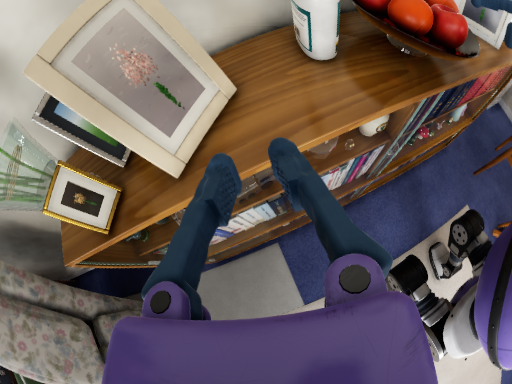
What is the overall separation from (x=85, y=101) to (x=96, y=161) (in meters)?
0.222

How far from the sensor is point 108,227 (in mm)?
258

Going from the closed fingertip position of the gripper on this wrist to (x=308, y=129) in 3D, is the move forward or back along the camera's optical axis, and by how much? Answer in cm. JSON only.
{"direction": "forward", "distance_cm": 10.4}

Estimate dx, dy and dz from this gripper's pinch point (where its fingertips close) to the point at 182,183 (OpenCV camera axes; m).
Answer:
(-0.092, 0.007, 0.121)

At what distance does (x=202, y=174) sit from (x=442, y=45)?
40.9 cm

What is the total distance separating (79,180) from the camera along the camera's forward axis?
0.714 ft

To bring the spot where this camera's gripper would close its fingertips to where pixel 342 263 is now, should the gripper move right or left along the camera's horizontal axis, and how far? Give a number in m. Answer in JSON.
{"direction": "right", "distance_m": 0.027}

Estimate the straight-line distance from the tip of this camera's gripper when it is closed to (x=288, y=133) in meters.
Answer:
0.126

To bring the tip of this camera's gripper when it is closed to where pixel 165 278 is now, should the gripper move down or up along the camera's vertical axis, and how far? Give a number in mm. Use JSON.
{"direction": "down", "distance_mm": 51}

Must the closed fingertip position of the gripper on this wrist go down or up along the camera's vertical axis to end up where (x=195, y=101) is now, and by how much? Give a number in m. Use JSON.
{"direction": "up", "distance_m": 0.095}

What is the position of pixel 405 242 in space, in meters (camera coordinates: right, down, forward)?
(0.748, 0.253, 0.853)

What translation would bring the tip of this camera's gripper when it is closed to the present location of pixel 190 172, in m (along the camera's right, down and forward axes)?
(-0.081, -0.007, 0.122)

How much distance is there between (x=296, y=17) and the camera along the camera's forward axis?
22.6cm

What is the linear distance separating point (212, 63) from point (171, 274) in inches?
9.92

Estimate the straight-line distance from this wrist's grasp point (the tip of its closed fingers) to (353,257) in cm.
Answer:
9.1

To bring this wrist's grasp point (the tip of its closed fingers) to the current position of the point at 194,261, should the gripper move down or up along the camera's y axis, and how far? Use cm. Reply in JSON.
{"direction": "down", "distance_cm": 4.8}

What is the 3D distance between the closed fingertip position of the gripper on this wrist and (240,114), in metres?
0.157

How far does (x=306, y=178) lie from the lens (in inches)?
3.72

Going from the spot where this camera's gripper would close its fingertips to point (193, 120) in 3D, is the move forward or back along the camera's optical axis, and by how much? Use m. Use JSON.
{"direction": "forward", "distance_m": 0.111}

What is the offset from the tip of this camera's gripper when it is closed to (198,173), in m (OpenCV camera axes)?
(-0.070, -0.006, 0.119)
